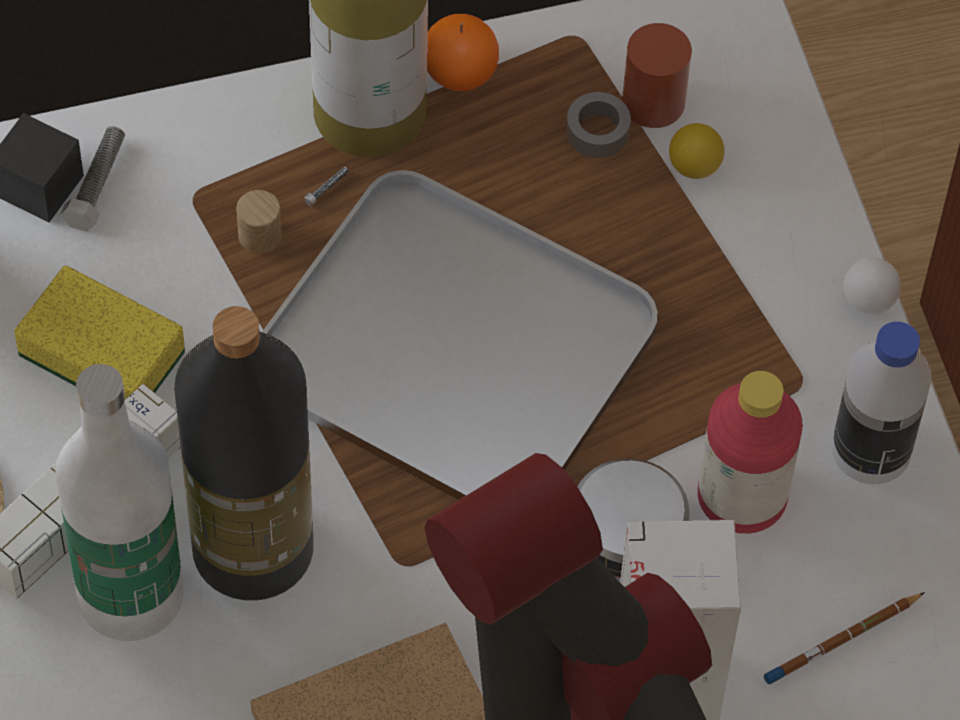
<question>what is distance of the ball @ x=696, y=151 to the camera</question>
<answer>Approx. 8.7 feet.</answer>
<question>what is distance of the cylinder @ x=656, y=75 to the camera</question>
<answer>Approx. 8.7 feet.</answer>
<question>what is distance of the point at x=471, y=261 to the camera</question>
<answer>Approx. 8.6 feet.</answer>
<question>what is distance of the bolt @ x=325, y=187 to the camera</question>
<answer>Approx. 8.7 feet.</answer>
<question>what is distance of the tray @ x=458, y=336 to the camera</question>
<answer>Approx. 8.5 feet.</answer>
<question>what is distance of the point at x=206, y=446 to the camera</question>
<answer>Approx. 7.6 feet.</answer>
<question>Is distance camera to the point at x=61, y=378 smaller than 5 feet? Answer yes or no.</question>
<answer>No.</answer>
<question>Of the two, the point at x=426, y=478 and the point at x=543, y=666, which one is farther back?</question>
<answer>The point at x=426, y=478.</answer>
